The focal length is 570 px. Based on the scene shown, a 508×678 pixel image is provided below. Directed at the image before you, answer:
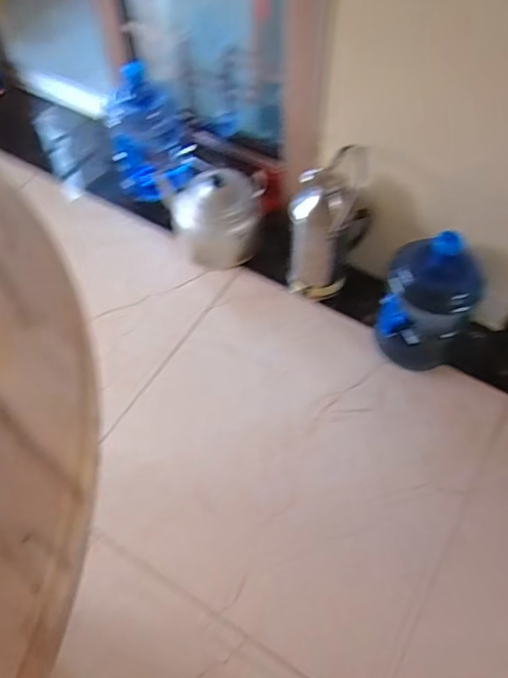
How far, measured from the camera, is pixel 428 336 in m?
1.368

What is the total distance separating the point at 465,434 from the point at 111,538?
2.795 ft

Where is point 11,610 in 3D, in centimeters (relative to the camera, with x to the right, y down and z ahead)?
(-20.9, 23.4, 49.5)

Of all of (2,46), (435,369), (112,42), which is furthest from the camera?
(2,46)

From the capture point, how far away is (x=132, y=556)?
1.224 metres

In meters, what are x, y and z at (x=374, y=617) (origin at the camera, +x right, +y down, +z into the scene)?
(0.246, 0.569, 1.166)

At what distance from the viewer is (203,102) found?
1695 mm

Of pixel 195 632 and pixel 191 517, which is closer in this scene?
pixel 195 632

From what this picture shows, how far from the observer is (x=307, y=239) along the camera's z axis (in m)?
1.380

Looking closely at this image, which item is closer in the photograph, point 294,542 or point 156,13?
point 294,542

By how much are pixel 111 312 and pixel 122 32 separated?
2.662 feet

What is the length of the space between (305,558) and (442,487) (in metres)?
0.349

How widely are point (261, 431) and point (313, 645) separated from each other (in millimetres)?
465

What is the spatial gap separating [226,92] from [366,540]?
1278 mm

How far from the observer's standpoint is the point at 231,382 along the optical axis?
1448 millimetres

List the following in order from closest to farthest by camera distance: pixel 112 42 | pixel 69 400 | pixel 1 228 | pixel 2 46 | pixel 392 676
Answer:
pixel 69 400 < pixel 1 228 < pixel 392 676 < pixel 112 42 < pixel 2 46

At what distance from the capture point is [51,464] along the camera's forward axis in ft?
1.861

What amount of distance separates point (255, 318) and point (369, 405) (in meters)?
0.383

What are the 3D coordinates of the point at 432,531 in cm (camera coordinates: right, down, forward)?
(38.1, 40.9, 121.3)

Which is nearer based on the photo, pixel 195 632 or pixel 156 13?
pixel 195 632

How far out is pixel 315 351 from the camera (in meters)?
1.469

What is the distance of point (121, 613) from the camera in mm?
1161

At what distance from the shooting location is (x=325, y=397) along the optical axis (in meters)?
1.407
